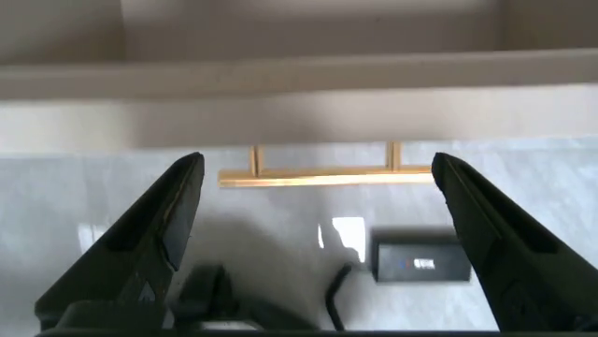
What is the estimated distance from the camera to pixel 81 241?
2.260ft
